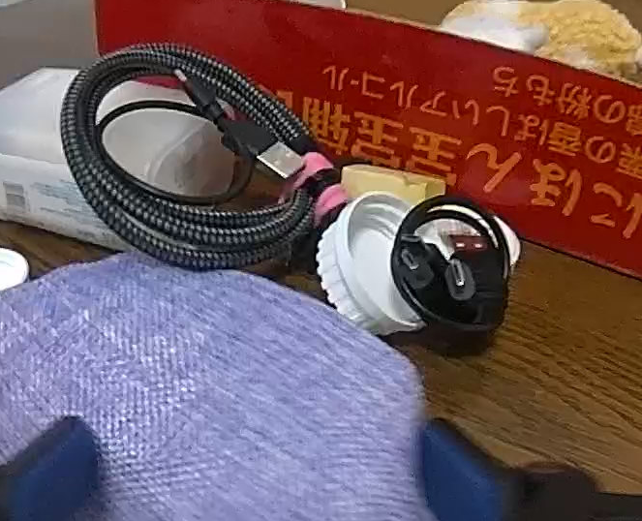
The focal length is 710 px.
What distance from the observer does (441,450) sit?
4.70 inches

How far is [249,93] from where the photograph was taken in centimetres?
24.1

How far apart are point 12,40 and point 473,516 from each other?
1.420 ft

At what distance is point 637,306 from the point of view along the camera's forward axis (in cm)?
23.2

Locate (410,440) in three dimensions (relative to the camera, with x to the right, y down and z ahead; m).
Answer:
(0.017, 0.034, 0.132)

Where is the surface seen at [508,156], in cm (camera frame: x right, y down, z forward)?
(6.6, -3.6, 24.4)

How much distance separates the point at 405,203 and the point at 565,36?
14.6 centimetres

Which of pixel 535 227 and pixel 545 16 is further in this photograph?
pixel 545 16

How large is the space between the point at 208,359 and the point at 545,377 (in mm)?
100

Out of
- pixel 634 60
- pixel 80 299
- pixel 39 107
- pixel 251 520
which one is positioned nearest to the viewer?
pixel 251 520

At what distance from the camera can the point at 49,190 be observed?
0.732ft

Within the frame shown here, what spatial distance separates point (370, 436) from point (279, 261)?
0.106 meters

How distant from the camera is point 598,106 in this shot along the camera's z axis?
0.218 metres

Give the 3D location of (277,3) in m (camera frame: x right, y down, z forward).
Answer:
(-0.015, -0.094, 0.253)

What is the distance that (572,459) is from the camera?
6.94 inches

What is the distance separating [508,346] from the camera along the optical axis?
0.212m

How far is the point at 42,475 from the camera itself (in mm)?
98

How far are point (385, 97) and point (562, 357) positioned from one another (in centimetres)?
11.0

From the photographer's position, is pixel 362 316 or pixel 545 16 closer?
pixel 362 316

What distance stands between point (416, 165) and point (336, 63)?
0.047 metres

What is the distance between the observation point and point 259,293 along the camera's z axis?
18.0 cm

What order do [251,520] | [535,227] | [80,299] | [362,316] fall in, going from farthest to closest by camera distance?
[535,227]
[362,316]
[80,299]
[251,520]

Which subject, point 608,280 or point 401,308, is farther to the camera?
point 608,280
